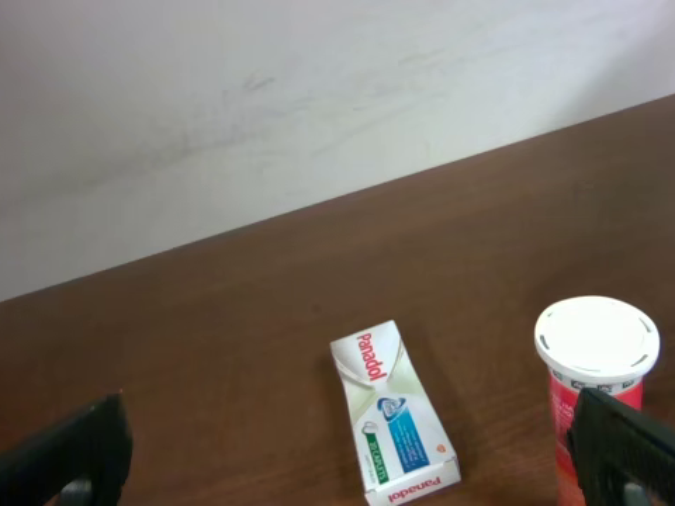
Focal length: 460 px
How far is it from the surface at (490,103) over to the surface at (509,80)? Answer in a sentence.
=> In the real scene, the surface at (490,103) and the surface at (509,80) are separated by 3.5 cm, point to point.
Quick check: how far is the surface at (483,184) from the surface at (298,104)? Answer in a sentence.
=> The distance separating the surface at (483,184) and the surface at (298,104) is roughly 24.6 cm.
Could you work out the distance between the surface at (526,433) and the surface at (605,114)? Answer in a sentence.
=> The real-world distance between the surface at (526,433) and the surface at (605,114) is approximately 51.3 cm.
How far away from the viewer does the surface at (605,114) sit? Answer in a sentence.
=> From the viewpoint of this photo, the surface at (605,114) is 59.9 cm away.
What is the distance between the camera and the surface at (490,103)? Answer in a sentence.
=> The camera sees the surface at (490,103) at a depth of 58.5 cm.
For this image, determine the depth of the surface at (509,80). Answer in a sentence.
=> From the lens, the surface at (509,80) is about 57.3 cm away.
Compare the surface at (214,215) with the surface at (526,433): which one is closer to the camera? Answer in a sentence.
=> Of the surface at (214,215) and the surface at (526,433), nearest the camera position is the surface at (526,433).
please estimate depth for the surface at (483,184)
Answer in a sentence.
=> The distance between the lens and the surface at (483,184) is 53.5 cm.
